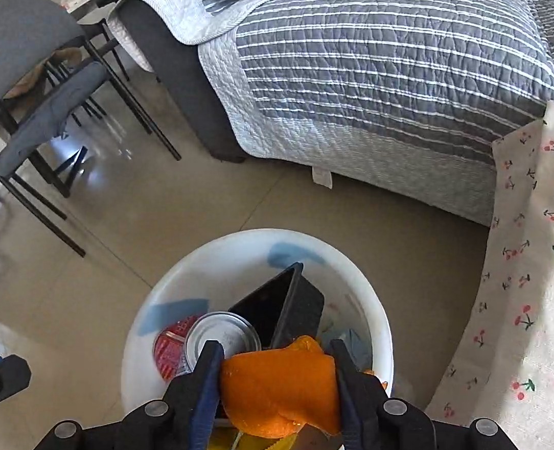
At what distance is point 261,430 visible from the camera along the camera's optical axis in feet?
0.289

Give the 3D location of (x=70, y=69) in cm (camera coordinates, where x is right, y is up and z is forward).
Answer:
(-139.3, 113.2, 164.0)

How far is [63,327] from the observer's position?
0.707 metres

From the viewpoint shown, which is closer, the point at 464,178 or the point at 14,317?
the point at 464,178

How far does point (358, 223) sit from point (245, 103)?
0.979 ft

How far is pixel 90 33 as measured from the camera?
1.736 m

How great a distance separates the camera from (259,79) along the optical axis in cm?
46.9

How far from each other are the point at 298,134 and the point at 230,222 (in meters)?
0.272

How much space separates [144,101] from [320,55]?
4.964 feet

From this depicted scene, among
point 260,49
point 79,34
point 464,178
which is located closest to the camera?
point 464,178

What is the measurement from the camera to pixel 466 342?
0.236 meters

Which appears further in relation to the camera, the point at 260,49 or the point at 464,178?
the point at 260,49

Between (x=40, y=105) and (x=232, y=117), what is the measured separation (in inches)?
22.16

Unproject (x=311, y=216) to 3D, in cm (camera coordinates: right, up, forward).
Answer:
(6.8, 1.7, 62.2)

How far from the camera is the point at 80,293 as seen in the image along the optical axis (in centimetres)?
76.5

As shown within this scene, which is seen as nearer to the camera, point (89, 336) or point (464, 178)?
point (464, 178)

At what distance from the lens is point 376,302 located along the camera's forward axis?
163mm

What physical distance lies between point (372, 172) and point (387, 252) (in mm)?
136

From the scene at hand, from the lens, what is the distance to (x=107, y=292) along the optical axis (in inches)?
28.32

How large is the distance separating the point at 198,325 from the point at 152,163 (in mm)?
986

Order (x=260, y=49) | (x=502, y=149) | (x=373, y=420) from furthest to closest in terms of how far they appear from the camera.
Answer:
(x=260, y=49)
(x=502, y=149)
(x=373, y=420)

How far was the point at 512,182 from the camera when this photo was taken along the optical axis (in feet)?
0.786

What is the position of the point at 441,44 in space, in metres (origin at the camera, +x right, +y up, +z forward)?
(0.172, 0.200, 0.265)
